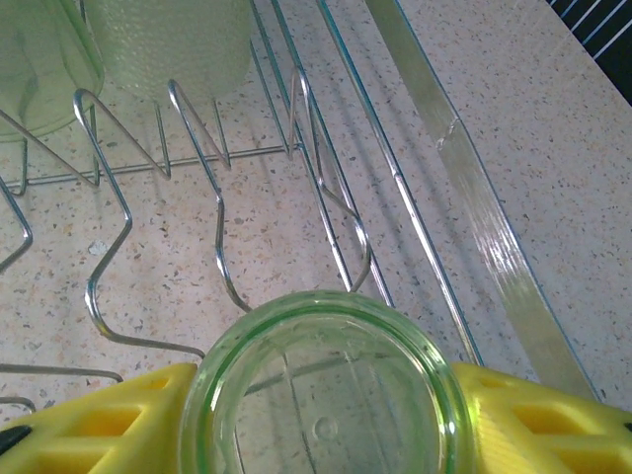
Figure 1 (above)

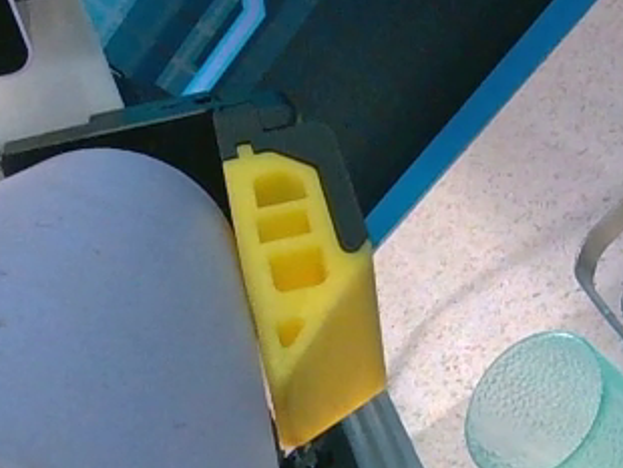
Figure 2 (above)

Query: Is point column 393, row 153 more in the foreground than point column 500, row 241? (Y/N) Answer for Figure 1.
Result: N.
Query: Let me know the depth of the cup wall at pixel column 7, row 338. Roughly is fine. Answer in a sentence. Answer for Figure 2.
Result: The cup wall at pixel column 7, row 338 lies at roughly 7 cm from the camera.
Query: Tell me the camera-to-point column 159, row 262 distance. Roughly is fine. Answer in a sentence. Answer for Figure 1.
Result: The distance between the lens and point column 159, row 262 is 19 cm.
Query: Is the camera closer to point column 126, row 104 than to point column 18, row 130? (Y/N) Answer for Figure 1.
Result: N.
